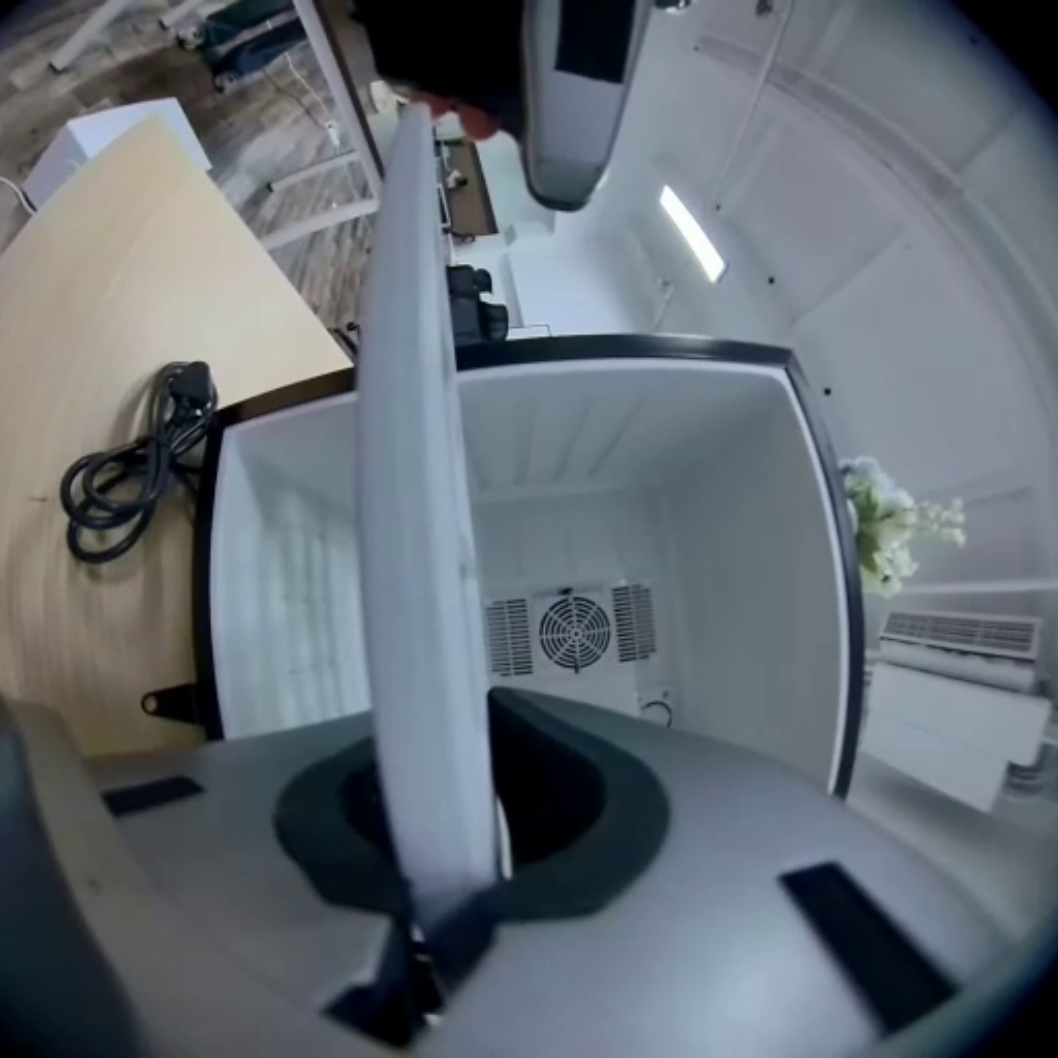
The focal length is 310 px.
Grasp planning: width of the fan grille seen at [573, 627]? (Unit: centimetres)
8.3 cm
